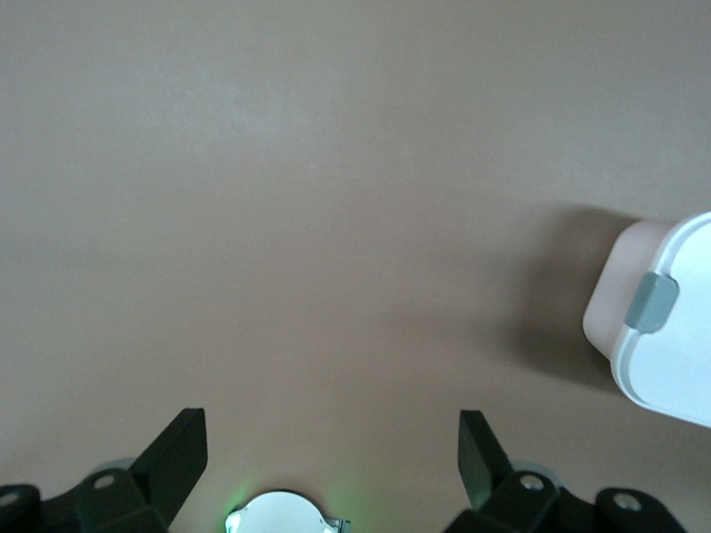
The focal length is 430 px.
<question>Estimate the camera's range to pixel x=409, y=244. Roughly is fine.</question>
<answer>About 0.61 m.</answer>
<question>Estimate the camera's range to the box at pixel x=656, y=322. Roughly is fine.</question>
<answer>About 0.47 m.</answer>
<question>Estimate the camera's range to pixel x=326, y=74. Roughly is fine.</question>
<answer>About 0.57 m.</answer>
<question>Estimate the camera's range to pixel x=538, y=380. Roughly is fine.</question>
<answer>About 0.65 m.</answer>
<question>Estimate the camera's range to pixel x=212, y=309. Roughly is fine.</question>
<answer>About 0.64 m.</answer>
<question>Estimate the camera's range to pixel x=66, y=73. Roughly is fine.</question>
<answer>About 0.57 m.</answer>
